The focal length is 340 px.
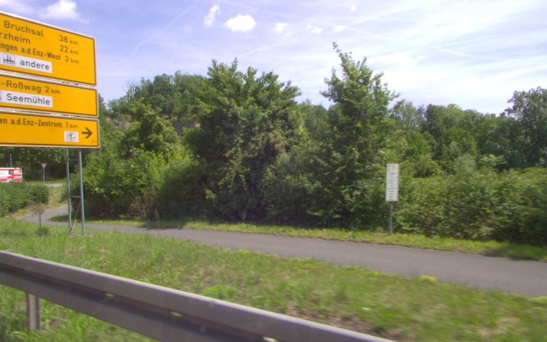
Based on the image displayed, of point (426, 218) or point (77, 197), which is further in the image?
point (77, 197)

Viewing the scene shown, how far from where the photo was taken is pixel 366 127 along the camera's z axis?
10967 millimetres

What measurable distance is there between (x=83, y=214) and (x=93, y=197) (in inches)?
70.6

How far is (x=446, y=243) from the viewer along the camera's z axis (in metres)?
7.76

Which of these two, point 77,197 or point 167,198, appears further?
point 77,197

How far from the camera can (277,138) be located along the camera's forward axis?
12.6 m

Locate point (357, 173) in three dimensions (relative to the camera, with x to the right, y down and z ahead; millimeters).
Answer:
(2653, 94, 10957)

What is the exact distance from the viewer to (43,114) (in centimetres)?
812

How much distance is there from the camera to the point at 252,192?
1359 cm

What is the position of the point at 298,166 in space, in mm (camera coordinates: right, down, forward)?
(859, -132, 12002)

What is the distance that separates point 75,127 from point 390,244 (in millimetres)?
8356

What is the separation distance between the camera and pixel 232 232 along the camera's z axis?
11319mm

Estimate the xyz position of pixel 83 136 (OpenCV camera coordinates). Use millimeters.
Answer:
(-5001, -860, 8863)

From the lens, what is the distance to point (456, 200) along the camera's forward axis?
30.9 feet

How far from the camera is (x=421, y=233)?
369 inches

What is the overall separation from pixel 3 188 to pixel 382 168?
84.9ft

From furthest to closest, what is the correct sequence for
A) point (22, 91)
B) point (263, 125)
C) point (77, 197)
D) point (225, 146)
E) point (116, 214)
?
point (77, 197) → point (116, 214) → point (225, 146) → point (263, 125) → point (22, 91)

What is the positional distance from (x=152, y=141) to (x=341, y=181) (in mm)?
13146

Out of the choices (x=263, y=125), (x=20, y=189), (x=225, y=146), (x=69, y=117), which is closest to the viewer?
(x=69, y=117)

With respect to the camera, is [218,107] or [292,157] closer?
[292,157]

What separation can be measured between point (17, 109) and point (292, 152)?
31.1 ft

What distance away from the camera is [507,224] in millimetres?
8172

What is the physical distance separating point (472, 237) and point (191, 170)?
11.9 m
